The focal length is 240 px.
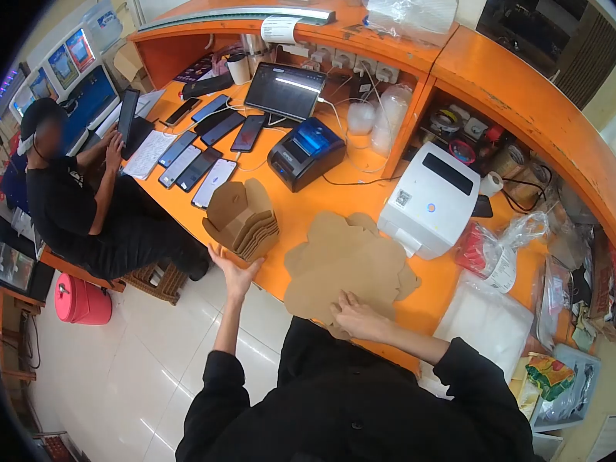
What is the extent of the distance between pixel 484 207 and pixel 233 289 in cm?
75.5

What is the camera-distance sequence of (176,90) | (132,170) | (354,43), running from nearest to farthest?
(354,43) → (132,170) → (176,90)

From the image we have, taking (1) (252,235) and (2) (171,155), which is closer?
(1) (252,235)

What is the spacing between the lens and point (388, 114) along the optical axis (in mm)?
504

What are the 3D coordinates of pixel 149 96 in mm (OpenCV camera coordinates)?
(-848, -689, 880)

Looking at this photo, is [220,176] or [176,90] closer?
[220,176]

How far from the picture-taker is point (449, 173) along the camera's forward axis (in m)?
0.446

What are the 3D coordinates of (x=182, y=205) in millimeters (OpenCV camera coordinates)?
(-368, -76, 623)

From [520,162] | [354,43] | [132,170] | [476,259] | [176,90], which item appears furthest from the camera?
[176,90]

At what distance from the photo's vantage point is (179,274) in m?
1.325

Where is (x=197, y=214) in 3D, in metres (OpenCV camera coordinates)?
(-0.311, -0.046, 0.613)

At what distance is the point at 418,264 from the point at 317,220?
0.276 meters

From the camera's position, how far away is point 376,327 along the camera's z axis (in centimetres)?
36.3

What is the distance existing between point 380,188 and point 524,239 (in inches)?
16.62

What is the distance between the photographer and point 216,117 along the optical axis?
30.58 inches

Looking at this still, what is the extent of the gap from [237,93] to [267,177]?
0.483 meters

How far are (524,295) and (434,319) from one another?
1.263ft

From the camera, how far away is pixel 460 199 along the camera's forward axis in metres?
0.425

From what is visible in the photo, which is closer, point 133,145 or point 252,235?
point 252,235

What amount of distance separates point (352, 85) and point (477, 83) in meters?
0.520

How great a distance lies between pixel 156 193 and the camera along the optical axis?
0.652m

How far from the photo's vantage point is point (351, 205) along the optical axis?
62.0cm

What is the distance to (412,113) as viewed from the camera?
15.53 inches
